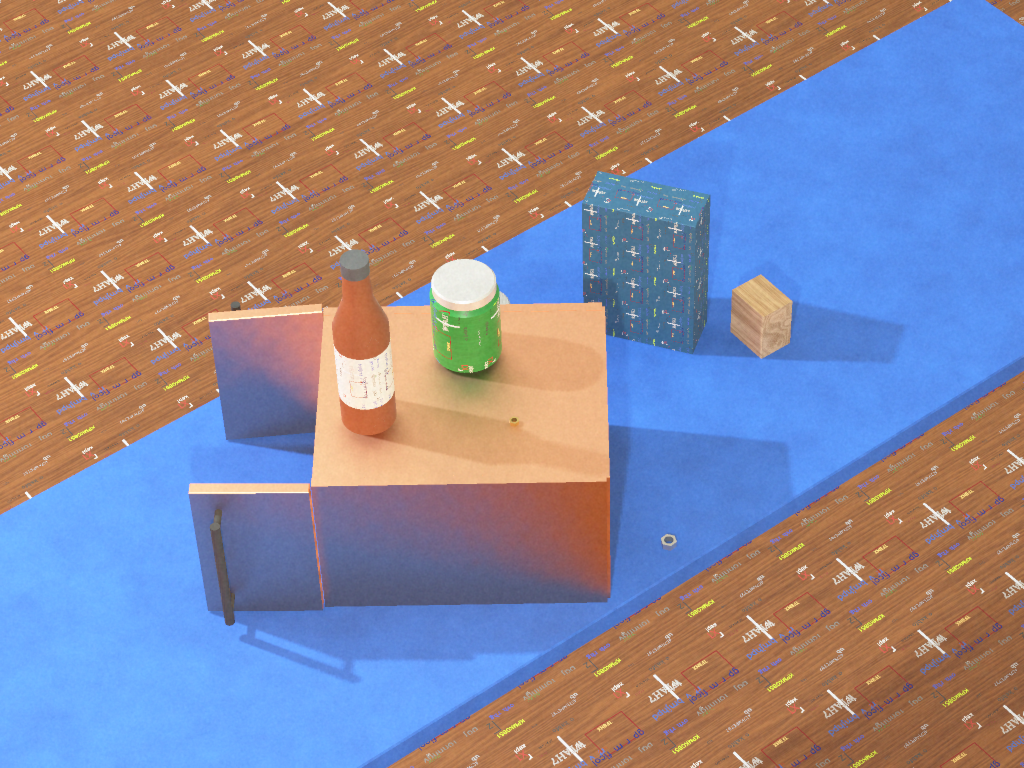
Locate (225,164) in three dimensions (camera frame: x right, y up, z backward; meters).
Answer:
(-0.493, 0.378, -4.822)

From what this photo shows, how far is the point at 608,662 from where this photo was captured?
4036 millimetres

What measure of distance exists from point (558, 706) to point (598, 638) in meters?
0.14

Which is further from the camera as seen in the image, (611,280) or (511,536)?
(611,280)

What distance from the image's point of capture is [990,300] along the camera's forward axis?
11.199ft

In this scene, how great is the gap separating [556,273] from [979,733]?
0.98 metres

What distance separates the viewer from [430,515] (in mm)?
2995

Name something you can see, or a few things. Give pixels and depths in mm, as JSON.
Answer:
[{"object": "jar", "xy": [465, 316], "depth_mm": 3006}, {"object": "bottle", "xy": [362, 351], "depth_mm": 2922}]

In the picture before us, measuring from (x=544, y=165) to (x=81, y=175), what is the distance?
2.610 feet

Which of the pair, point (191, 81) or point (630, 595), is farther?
point (191, 81)

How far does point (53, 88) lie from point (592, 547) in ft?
7.41

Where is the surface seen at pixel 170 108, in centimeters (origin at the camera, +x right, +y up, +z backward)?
(-60.1, 48.5, -493.0)

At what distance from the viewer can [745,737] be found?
3.94m

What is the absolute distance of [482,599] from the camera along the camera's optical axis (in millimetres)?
3095

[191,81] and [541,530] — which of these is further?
[191,81]

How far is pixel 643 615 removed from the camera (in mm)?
4095

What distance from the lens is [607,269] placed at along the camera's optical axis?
3.31m

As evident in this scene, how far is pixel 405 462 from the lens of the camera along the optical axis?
9.790ft
